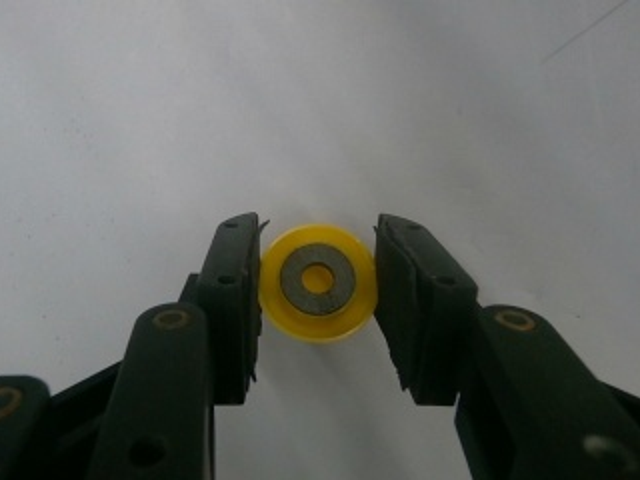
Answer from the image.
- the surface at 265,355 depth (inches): 5.1
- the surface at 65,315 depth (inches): 5.0
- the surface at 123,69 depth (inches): 5.2
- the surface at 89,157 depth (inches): 5.2
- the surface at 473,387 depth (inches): 2.9
